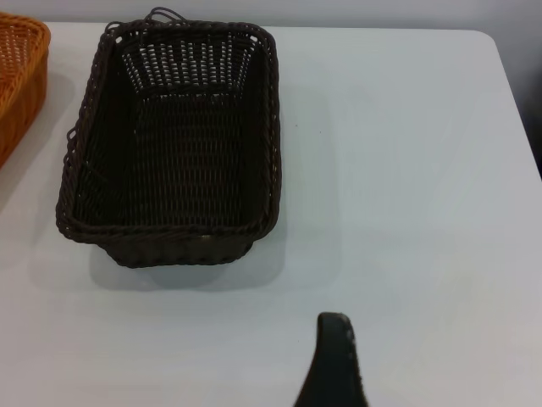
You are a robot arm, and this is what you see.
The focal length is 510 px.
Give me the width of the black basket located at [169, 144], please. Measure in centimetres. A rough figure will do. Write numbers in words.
Twenty-one centimetres.
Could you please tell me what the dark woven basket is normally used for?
It is normally used for holding or storing items.
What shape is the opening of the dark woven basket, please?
Rectangular with rounded corners
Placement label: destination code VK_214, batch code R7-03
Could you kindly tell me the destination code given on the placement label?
VK_214
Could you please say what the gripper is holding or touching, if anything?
Nothing
